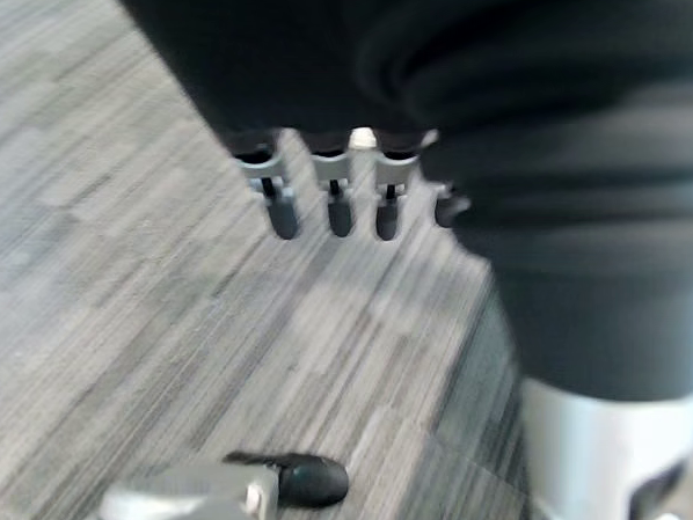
In this image, the depth of the spot at pixel x=253, y=30 is roughly 65 millimeters.
Of the spot at pixel x=261, y=175 and the spot at pixel x=635, y=483, the more remote from the camera is the spot at pixel x=261, y=175.
The distance from the camera to the spot at pixel x=263, y=427 is 522 millimeters.
From the lens, the spot at pixel x=125, y=197 is about 629 millimeters away.
In this image, the depth of the spot at pixel x=60, y=504 is roughly 471 millimeters.
Measured from the camera, the spot at pixel x=469, y=321 is 616 millimeters away.
A string stretched from the spot at pixel x=469, y=321 to the spot at pixel x=263, y=427 would measure 383 millimeters.
